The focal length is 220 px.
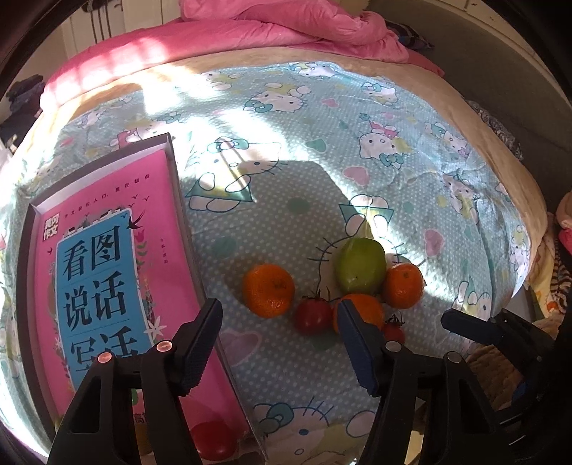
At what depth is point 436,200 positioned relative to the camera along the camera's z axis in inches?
9.19

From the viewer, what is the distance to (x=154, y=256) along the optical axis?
16.4 centimetres

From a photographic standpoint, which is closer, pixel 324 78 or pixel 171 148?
pixel 171 148

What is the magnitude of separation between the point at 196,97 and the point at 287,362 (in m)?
0.390

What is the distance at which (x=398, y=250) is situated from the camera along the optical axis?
0.664 ft

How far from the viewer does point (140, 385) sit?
60 mm

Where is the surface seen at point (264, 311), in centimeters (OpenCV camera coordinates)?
(-1.2, 4.6, 14.8)

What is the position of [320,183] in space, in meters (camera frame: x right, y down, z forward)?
(0.042, -0.066, 0.227)

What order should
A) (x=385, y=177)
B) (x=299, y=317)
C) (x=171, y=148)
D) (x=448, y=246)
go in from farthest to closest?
(x=385, y=177), (x=448, y=246), (x=171, y=148), (x=299, y=317)

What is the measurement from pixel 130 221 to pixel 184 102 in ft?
0.770

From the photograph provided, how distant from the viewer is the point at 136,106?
26.7 cm

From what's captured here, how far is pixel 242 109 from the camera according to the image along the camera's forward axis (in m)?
0.275

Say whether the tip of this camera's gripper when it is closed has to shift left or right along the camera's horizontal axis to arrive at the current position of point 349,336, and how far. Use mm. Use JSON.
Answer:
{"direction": "right", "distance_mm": 32}

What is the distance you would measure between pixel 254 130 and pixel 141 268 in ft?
0.687

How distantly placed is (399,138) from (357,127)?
0.075 meters

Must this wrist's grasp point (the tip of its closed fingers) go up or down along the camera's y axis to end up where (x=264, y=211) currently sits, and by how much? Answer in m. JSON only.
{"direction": "up", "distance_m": 0.065}

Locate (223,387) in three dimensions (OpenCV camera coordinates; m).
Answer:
(-0.042, 0.102, 0.131)

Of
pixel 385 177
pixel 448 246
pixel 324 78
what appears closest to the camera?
pixel 448 246

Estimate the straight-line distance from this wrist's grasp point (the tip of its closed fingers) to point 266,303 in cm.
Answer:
1.9

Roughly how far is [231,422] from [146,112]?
0.414 m

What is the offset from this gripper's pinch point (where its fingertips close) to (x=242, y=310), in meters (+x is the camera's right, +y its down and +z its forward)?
(-0.030, 0.016, 0.033)

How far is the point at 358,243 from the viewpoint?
6.80 inches

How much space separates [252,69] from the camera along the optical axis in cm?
34.6

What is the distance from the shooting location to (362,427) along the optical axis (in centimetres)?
13.0

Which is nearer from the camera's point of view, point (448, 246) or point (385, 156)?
point (448, 246)

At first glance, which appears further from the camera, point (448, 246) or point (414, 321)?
point (448, 246)

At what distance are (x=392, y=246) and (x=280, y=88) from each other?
1.039 feet
